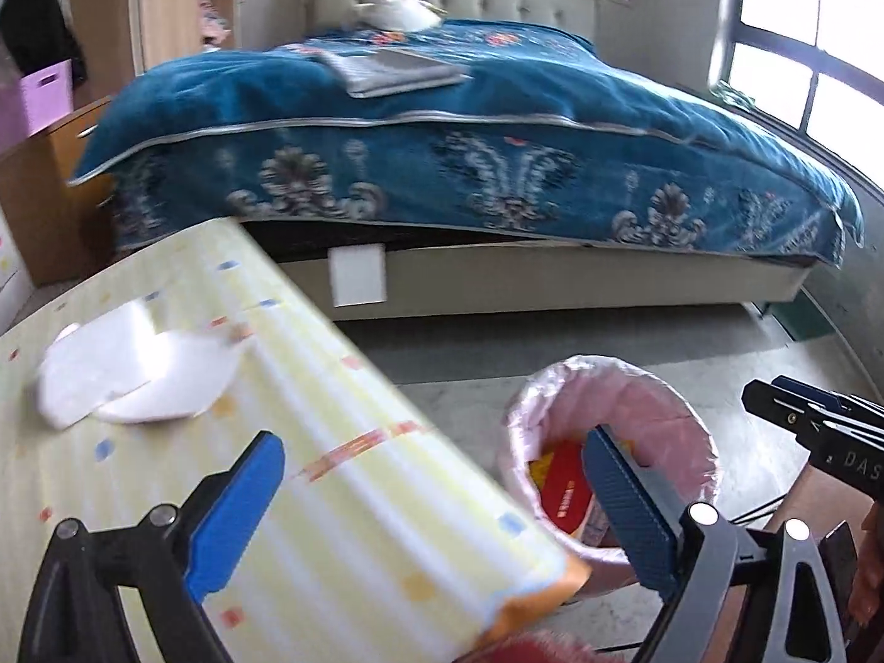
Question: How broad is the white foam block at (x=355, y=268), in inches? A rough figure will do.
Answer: 3in

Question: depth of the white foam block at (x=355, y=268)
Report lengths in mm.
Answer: 588mm

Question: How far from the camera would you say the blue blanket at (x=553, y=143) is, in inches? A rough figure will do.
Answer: 18in

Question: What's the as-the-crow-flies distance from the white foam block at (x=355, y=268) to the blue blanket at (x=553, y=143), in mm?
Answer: 348mm

